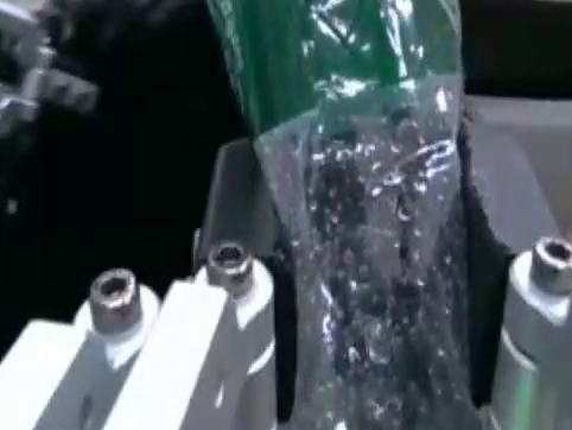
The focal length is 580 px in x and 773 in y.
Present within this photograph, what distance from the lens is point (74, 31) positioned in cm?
26.9

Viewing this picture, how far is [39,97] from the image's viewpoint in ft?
0.842

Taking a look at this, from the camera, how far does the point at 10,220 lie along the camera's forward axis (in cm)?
25.7

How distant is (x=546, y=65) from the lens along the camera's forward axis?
899 millimetres

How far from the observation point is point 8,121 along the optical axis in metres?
0.244

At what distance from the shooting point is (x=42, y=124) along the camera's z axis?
0.868ft

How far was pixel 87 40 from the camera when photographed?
0.883ft

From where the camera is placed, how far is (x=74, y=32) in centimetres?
26.9

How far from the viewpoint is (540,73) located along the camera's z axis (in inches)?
35.42
